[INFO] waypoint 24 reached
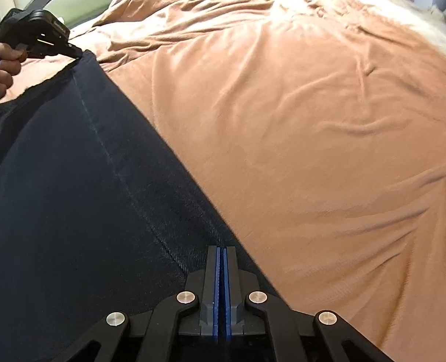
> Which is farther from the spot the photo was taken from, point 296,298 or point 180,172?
point 180,172
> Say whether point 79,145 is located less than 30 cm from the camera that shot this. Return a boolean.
True
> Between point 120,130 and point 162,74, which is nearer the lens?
point 120,130
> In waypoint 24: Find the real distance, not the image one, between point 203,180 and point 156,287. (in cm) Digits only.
8.8
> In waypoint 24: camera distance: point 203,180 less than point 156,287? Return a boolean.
False
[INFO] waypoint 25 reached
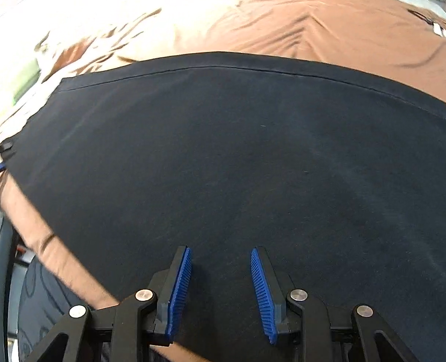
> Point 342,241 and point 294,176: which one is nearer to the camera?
point 342,241
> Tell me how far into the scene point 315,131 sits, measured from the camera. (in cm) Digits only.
16.5
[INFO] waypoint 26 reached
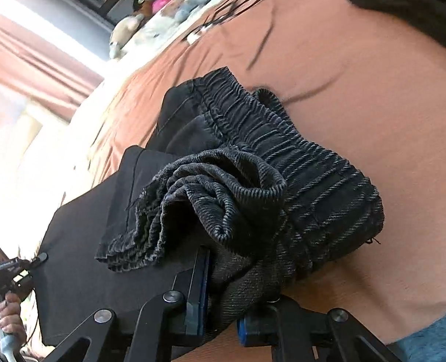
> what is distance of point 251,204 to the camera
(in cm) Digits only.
7.8
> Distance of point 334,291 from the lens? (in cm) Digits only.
11.2
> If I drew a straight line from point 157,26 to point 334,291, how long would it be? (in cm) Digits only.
164.1
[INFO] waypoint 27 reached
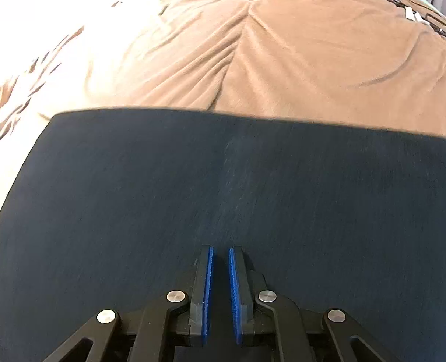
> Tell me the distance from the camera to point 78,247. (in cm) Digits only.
15.3
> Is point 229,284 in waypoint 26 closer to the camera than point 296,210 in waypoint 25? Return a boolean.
True
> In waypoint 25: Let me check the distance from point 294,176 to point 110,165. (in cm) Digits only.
15.3
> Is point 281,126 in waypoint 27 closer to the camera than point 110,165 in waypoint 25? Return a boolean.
True
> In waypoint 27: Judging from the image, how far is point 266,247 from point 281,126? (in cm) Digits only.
8.7
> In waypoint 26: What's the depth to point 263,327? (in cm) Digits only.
6.2
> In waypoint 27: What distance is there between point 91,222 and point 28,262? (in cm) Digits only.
8.8
